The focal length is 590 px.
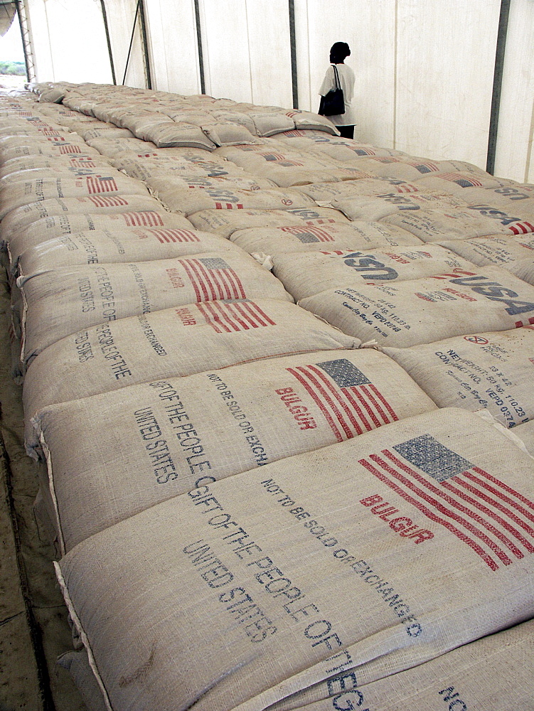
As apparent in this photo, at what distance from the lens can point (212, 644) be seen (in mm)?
634

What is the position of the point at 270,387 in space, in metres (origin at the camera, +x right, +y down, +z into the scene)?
(0.01, 0.06, 1.11)

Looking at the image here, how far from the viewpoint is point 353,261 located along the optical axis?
6.14 feet

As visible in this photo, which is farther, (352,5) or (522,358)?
(352,5)

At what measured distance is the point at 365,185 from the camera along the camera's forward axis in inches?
119

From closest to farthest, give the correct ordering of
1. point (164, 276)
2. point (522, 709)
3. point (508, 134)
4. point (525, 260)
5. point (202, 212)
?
point (522, 709) → point (164, 276) → point (525, 260) → point (202, 212) → point (508, 134)

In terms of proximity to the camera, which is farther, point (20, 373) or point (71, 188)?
point (71, 188)

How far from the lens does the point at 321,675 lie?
23.0 inches

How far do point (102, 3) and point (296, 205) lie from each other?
1322 cm

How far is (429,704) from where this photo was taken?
571 millimetres

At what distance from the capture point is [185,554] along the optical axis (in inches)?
29.7

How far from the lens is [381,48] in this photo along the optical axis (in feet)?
19.7

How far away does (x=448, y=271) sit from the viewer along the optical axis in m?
1.90

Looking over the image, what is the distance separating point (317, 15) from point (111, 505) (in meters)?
7.30

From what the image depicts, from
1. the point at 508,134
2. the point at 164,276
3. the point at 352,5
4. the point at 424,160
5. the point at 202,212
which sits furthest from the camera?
the point at 352,5

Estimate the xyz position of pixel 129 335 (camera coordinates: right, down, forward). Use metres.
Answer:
(-0.31, -0.04, 1.34)

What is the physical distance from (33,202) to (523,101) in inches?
154

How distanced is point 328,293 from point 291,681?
1.17 meters

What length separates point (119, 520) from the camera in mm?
876

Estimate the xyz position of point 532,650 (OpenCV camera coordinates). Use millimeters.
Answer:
(286, 318, 635)

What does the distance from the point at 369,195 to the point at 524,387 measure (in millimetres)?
1821

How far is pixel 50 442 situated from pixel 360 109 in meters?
6.40

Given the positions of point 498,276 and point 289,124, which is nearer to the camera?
point 498,276
